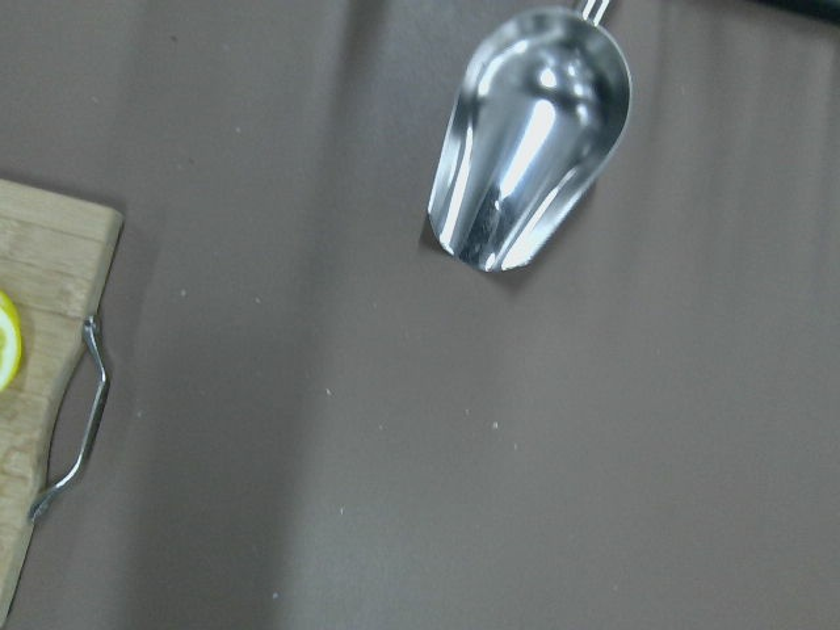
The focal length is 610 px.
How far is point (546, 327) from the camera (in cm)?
37.6
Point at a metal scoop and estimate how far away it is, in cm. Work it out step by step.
Position in the image: (541, 110)
Opposite edges: (456, 105), (609, 156)
Size in the image = √((609 - 456)² + (156 - 105)²) = 161 px
Physical size ≈ 9.4 cm
Distance from the camera = focal length × physical size / size in the image = 610 × 9.4 / 161 = 35.6 cm
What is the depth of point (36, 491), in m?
0.333
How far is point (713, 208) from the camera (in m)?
0.391
